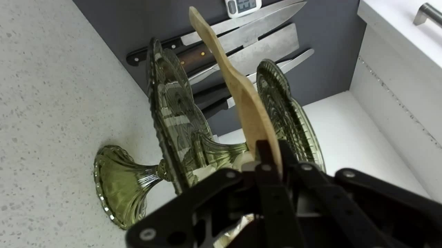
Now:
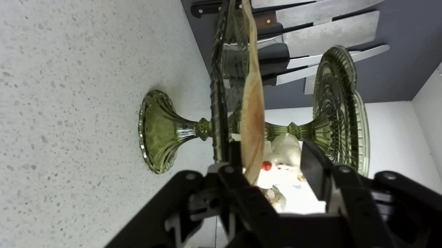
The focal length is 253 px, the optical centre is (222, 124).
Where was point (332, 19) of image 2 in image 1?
[258, 39]
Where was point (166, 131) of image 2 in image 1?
[129, 184]
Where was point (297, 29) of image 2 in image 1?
[231, 54]
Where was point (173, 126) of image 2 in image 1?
[135, 177]
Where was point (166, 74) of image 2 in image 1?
[116, 126]
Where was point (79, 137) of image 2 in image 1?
[30, 217]
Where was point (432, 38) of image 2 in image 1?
[344, 35]
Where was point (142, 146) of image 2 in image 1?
[106, 209]
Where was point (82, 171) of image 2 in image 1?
out of view
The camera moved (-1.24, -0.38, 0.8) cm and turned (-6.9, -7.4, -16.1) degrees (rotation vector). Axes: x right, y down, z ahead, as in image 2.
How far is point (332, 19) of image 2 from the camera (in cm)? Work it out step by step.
Match in image 1: (258, 39)
Lens distortion: small
Corrected for the turn = (258, 39) rotated by (6.9, 7.4, 16.1) degrees = (323, 20)
Disparity in x = 323 - 332 = -9 px, too small to triangulate
Estimated depth ~ 47.1 cm
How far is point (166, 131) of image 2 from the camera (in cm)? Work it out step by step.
Match in image 1: (129, 184)
Lens distortion: small
Corrected for the turn = (129, 184) rotated by (6.9, 7.4, 16.1) degrees = (157, 129)
Disparity in x = 157 - 166 = -9 px, too small to triangulate
Estimated depth ~ 32.3 cm
